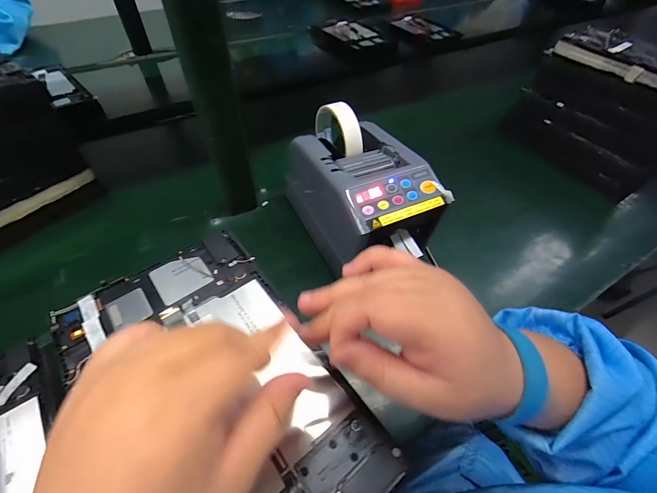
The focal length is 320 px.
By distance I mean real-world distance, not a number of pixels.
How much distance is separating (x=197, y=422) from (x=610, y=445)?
0.25 meters

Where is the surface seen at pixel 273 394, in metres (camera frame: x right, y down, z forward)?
(-0.024, 0.065, 0.140)

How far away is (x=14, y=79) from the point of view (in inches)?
15.51

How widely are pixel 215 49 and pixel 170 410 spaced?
0.33 m

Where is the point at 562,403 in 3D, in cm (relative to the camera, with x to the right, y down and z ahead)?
(14.0, 9.4, 19.0)

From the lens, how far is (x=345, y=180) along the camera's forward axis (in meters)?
0.31

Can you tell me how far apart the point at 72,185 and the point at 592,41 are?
0.85 meters

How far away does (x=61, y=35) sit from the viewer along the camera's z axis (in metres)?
0.93

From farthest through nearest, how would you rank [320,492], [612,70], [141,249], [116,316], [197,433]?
[612,70]
[141,249]
[116,316]
[320,492]
[197,433]

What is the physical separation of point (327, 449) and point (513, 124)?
70.1 centimetres

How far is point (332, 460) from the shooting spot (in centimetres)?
18.8

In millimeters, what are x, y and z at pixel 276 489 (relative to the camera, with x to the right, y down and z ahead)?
(-30, 139, 182)

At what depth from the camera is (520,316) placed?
0.837 feet

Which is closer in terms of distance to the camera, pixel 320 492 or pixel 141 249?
pixel 320 492

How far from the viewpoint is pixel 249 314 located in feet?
0.82

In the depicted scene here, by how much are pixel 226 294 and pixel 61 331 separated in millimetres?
120

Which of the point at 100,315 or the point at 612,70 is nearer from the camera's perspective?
the point at 100,315

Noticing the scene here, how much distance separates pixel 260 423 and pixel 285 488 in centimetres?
8.2

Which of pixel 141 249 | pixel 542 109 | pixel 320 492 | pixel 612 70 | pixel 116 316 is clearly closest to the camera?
pixel 320 492

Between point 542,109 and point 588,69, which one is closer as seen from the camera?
point 588,69

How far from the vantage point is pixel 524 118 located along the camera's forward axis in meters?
0.62

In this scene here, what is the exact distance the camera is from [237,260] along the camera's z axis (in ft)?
0.92

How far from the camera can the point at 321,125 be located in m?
0.41
